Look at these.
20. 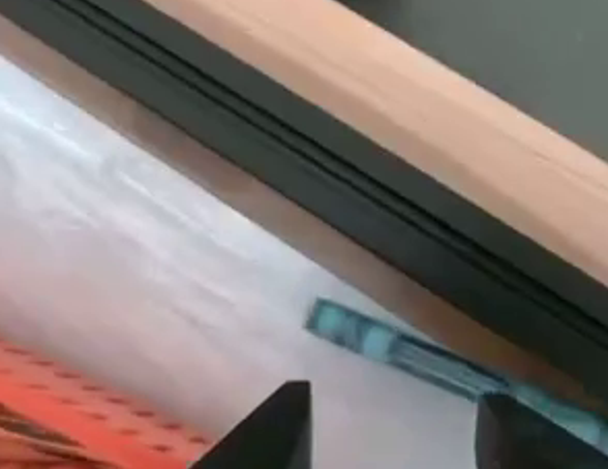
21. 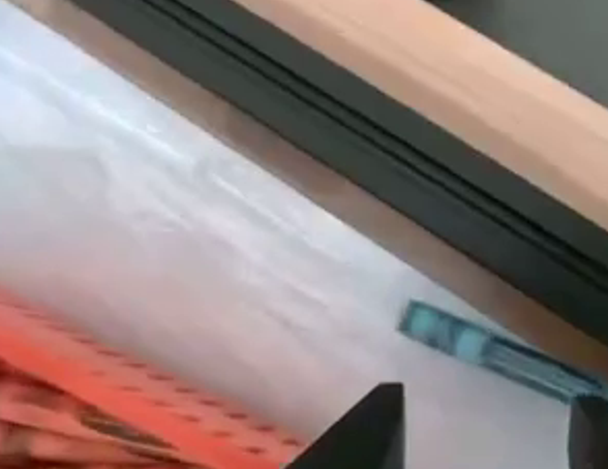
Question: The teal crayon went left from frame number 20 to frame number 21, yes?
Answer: no

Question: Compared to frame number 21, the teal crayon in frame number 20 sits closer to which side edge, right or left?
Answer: left

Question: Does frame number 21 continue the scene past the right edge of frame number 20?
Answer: no

